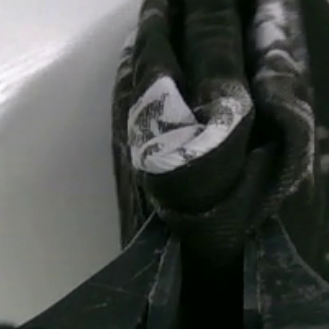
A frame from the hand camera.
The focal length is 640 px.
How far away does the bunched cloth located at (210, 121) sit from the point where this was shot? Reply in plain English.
Along the camera's viewing axis, the bunched cloth located at (210, 121) is 4.9 inches out.

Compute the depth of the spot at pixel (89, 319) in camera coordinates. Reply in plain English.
The spot at pixel (89, 319) is at a depth of 3.2 inches.

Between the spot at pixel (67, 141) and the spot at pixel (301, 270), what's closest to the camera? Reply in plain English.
Of the spot at pixel (301, 270) and the spot at pixel (67, 141), the one nearer the lens is the spot at pixel (301, 270).

